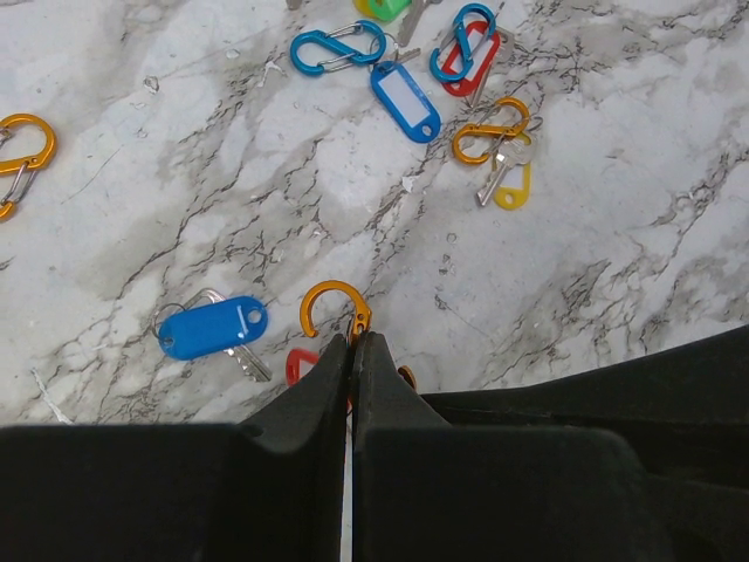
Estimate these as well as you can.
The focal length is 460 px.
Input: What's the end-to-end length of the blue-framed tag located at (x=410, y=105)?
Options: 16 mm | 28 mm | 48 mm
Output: 48 mm
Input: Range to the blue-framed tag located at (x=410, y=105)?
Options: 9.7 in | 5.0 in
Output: 9.7 in
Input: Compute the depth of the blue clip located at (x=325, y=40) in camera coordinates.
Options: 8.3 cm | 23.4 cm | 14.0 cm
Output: 23.4 cm
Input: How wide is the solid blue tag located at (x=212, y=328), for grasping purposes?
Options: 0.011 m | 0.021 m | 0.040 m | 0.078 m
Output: 0.021 m
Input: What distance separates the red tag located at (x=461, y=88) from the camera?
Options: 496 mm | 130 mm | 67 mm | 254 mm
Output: 254 mm
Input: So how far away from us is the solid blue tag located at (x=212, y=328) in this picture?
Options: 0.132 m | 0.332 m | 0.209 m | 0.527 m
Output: 0.209 m
